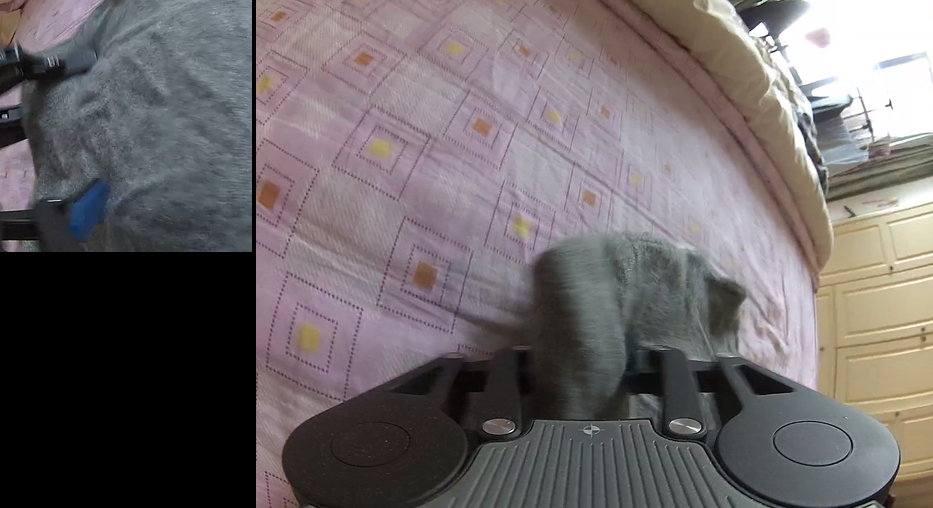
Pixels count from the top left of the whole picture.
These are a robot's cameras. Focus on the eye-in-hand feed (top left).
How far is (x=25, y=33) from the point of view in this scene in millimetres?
634

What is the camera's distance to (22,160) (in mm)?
437

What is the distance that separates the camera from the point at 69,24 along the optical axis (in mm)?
439

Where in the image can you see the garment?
(180, 93)

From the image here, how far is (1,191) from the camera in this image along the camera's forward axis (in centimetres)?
50.0

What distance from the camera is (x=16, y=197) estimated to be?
429 millimetres
